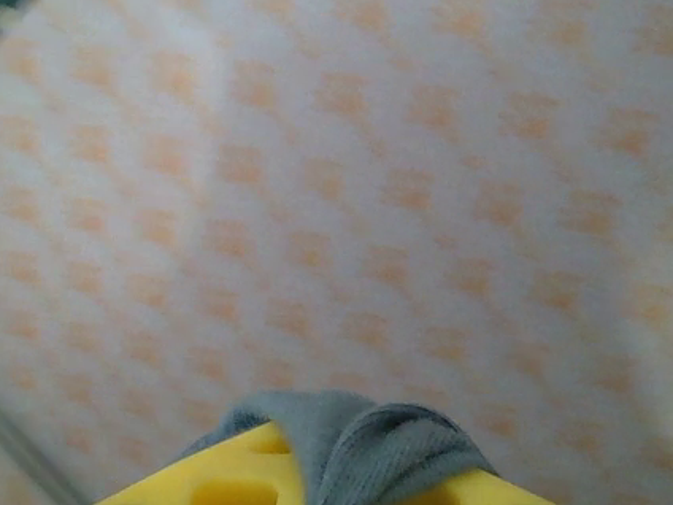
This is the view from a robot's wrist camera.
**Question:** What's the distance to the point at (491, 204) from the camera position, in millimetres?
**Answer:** 651

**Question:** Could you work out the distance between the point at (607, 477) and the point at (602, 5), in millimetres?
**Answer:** 550

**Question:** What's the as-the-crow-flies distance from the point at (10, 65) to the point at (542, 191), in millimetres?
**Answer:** 605

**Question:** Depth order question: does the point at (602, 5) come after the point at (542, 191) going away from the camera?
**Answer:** no

